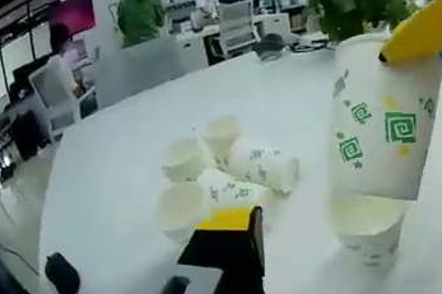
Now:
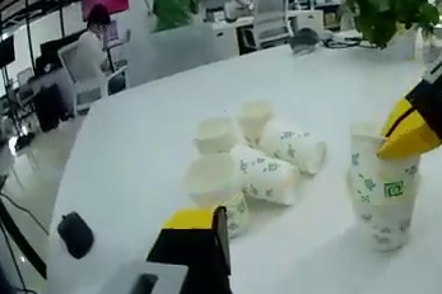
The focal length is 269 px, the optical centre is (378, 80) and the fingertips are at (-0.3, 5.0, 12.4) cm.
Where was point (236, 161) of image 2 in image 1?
[205, 189]
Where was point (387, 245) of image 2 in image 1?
[377, 270]
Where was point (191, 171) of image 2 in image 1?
[163, 202]
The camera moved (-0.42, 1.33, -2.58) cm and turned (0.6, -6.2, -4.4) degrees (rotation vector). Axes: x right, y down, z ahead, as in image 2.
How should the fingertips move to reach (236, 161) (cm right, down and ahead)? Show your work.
In image 1: (205, 189)
Lens distortion: too large to triangulate
Estimated depth ≈ 26.8 cm
Right of the camera ≈ -16.2 cm
Down from the camera ≈ 9.3 cm
From the fingertips = (right, down, depth) - fingertips = (-16.2, 9.3, 26.8) - (-0.3, 5.0, 12.4) = (-15.9, 4.3, 14.4) cm
Would the fingertips close on that exact spot? no
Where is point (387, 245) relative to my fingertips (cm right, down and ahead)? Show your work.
In image 1: (377, 270)
Lens distortion: too large to triangulate
Estimated depth ≈ 23.8 cm
Right of the camera ≈ 1.0 cm
Down from the camera ≈ 16.8 cm
From the fingertips = (right, down, depth) - fingertips = (1.0, 16.8, 23.8) - (-0.3, 5.0, 12.4) = (1.3, 11.8, 11.4) cm
Would the fingertips close on that exact spot? no
